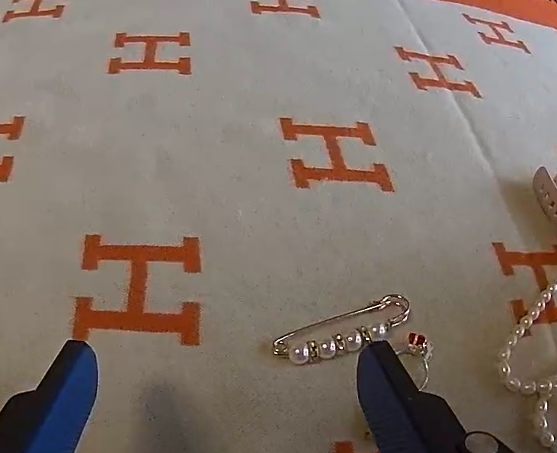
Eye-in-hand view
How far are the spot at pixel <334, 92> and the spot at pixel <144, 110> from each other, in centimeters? roughly 10.0 cm
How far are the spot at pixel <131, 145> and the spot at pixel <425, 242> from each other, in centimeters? roughly 13.7 cm
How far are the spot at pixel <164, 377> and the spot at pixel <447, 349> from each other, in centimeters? roughly 10.4 cm
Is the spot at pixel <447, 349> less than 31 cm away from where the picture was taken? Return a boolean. True
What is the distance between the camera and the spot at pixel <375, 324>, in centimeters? Depth: 16.8 cm.
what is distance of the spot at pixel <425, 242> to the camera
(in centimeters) Looks like 19.3 cm.
